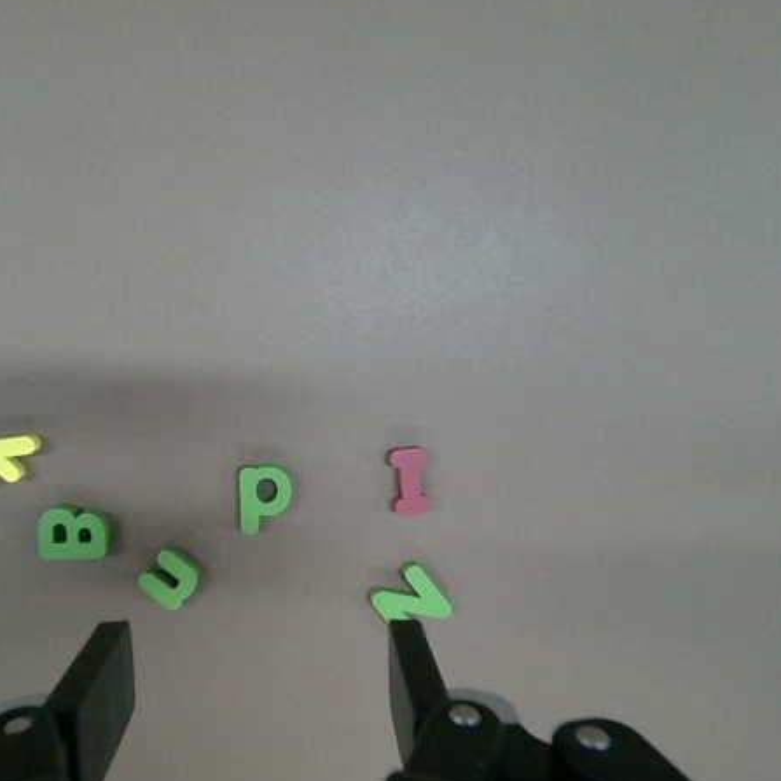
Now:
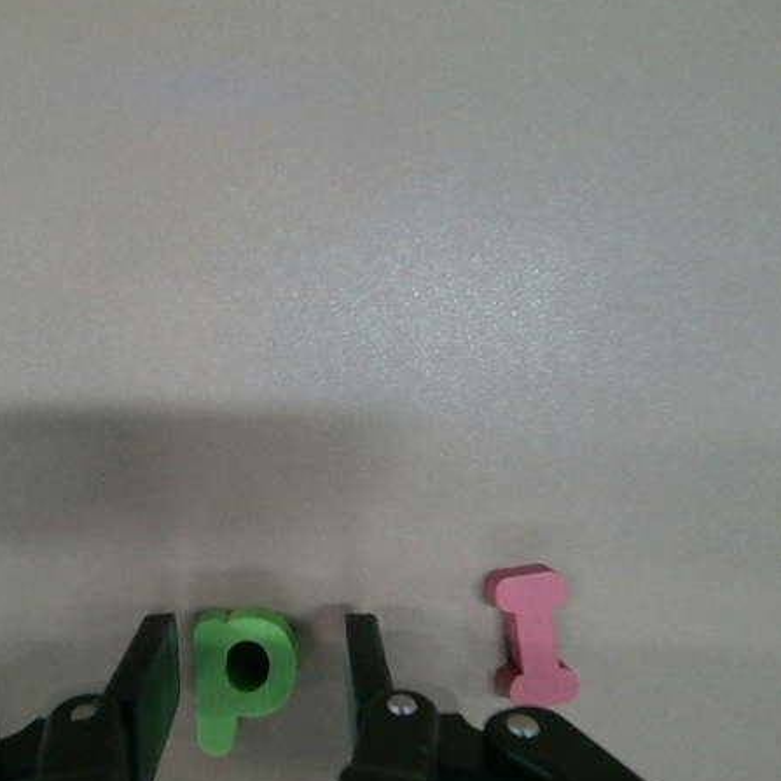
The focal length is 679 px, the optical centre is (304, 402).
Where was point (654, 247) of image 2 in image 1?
[482, 284]
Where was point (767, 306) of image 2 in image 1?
[540, 316]
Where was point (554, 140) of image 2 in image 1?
[432, 227]
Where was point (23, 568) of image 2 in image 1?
[152, 441]
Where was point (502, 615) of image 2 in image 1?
[393, 470]
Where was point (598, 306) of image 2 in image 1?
[451, 314]
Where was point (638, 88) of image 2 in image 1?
[477, 200]
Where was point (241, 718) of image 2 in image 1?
[262, 519]
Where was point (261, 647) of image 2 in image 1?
[274, 481]
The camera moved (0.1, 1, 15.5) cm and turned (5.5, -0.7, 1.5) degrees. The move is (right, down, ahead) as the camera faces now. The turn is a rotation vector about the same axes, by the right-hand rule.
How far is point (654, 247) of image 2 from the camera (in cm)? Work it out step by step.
Match in image 1: (482, 284)
Lens distortion: small
Without the rotation = (482, 284) rotated by (-5.5, 0.7, -1.5) degrees = (486, 345)
Shift in x = 486 − 654 = -168 px
Pixels from centre = 486 − 304 = 182 px
Depth = (focal length × move right − pixels from centre × move ahead) ÷ shift = (679 × 0.1 − 182 × 15.5) ÷ (-168) = (67.9 − 2821) ÷ (-168) = -2753.1 ÷ (-168) = 16.4 cm
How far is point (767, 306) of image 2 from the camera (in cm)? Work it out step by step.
Match in image 1: (540, 316)
Lens distortion: small
Without the rotation = (540, 316) rotated by (-5.5, 0.7, -1.5) degrees = (546, 375)
Shift in x = 546 − 767 = -221 px
Pixels from centre = 546 − 304 = 242 px
Depth = (focal length × move right − pixels from centre × move ahead) ÷ shift = (679 × 0.1 − 242 × 15.5) ÷ (-221) = (67.9 − 3751) ÷ (-221) = -3683.1 ÷ (-221) = 16.7 cm
